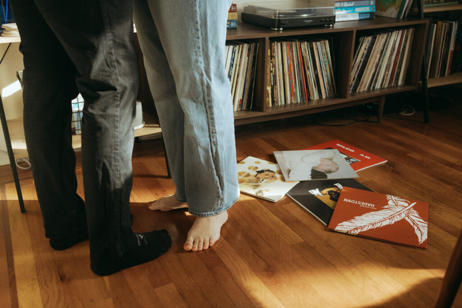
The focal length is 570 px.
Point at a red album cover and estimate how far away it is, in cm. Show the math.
Pixel: (381, 217)
Edges: (334, 208), (427, 227)
Size in the image = √((427 − 334)² + (227 − 208)²) = 95 px
True size ≈ 31.6 cm
Distance from the camera = focal length × true size / size in the image = 570 × 31.6 / 95 = 189.6 cm
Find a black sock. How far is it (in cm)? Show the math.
Pixel: (138, 252)
Edges: (96, 273), (169, 236)
Size in the image = √((169 − 96)² + (273 − 236)²) = 82 px
True size ≈ 24.9 cm
Distance from the camera = focal length × true size / size in the image = 570 × 24.9 / 82 = 173.1 cm
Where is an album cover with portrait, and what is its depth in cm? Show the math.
Pixel: (322, 195)
Edges: (293, 199), (367, 187)
Size in the image = √((367 − 293)² + (199 − 187)²) = 75 px
True size ≈ 27.1 cm
Distance from the camera = focal length × true size / size in the image = 570 × 27.1 / 75 = 206.0 cm
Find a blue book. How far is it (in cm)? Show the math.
Pixel: (354, 10)
Edges: (335, 11), (374, 8)
Size in the image = √((374 − 335)² + (11 − 8)²) = 39 px
True size ≈ 18.4 cm
Distance from the camera = focal length × true size / size in the image = 570 × 18.4 / 39 = 268.9 cm
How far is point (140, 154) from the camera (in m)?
2.462
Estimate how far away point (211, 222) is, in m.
1.832
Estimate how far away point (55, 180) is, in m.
1.697
